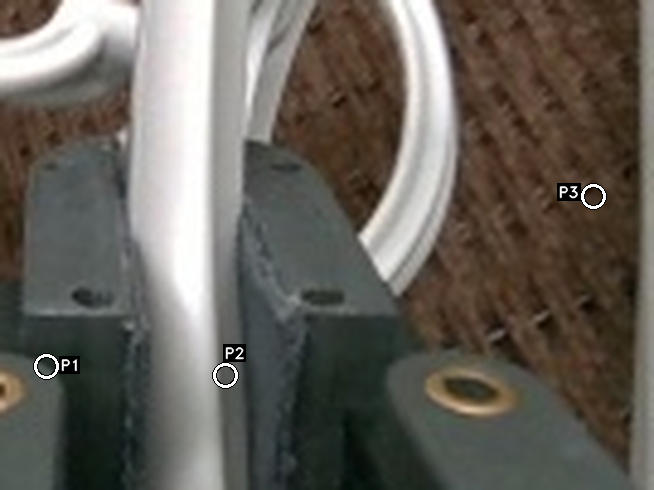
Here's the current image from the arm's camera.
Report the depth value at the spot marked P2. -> 9.3 centimeters
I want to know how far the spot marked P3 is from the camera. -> 27.4 centimeters
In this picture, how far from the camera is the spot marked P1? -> 7.4 centimeters
